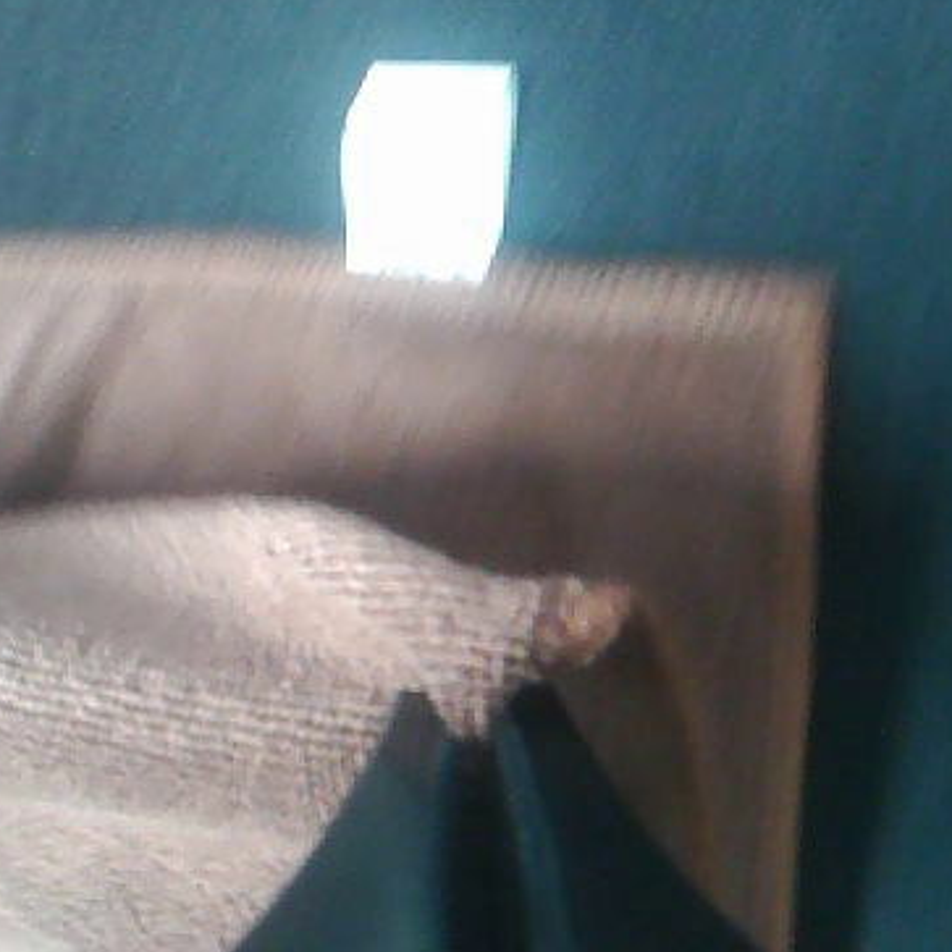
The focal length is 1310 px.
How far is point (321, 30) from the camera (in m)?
0.225
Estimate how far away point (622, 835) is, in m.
0.089
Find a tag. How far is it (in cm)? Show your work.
Pixel: (431, 171)
Edges: (427, 61), (427, 279)
Apparent size = 279 - 61 = 218 px
True size ≈ 3.6 cm
Depth = focal length × true size / apparent size = 1310 × 3.6 / 218 = 21.6 cm
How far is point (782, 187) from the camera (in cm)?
19.1
